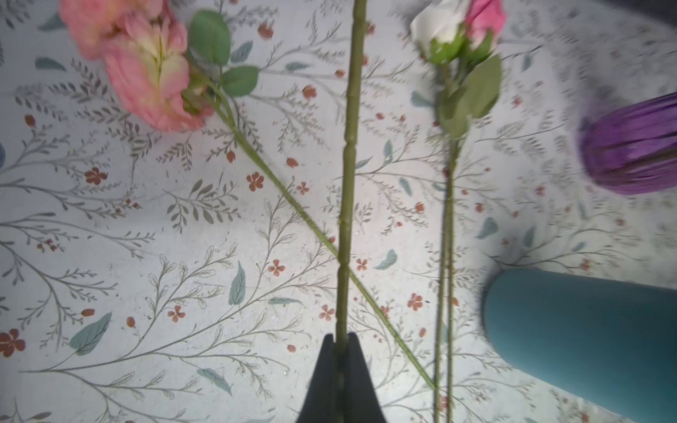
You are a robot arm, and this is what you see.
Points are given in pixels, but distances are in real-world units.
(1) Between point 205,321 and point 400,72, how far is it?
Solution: 31.4 centimetres
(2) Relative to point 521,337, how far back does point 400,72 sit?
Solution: 6.2 centimetres
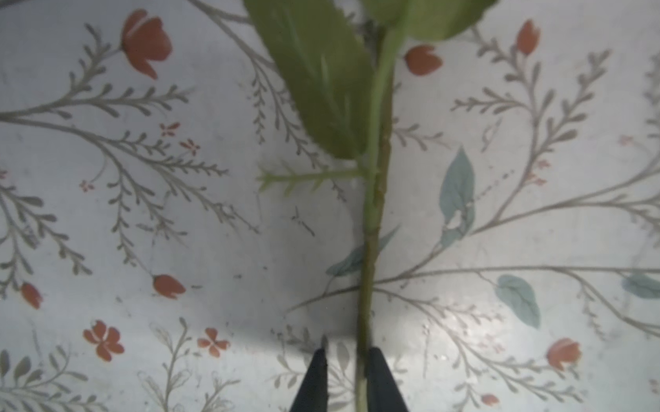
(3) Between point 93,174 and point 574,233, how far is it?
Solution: 15.7 centimetres
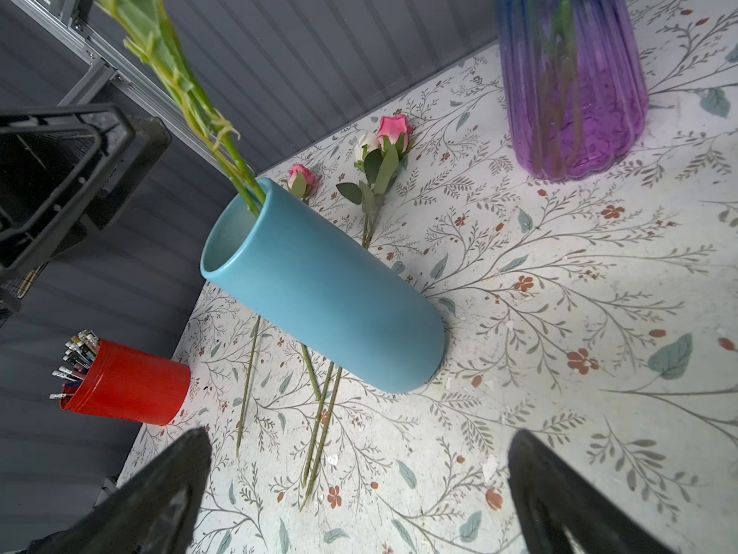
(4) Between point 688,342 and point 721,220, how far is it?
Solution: 9.0 centimetres
